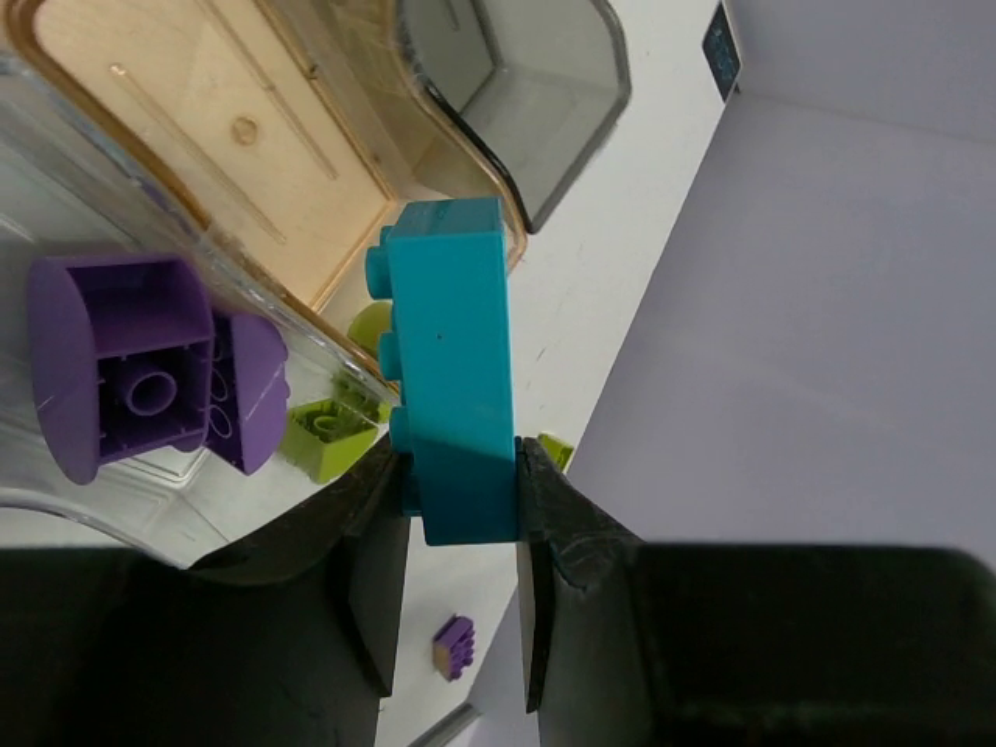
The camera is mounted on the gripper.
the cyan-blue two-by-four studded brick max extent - 0.069m
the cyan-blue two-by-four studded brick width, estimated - 0.024m
